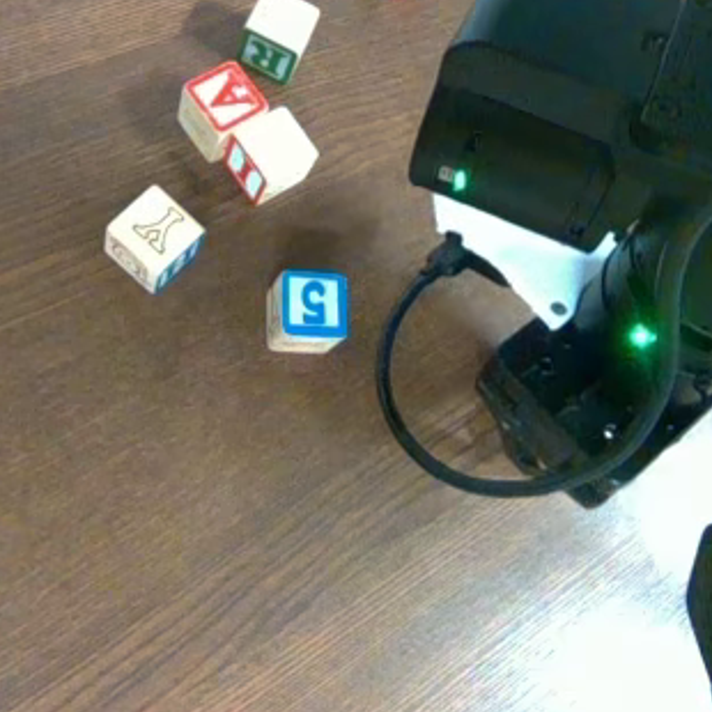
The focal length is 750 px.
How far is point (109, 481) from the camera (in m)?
0.315
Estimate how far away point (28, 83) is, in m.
0.354
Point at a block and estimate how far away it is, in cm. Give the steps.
Location: (152, 235)
Edge pixels: (124, 268), (182, 210)
Apparent size = sqrt((182 - 124)^2 + (268 - 210)^2) = 82 px
Real size: about 3.7 cm
Depth = focal length * real size / apparent size = 750 * 3.7 / 82 = 33.8 cm
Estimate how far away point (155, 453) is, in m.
0.323
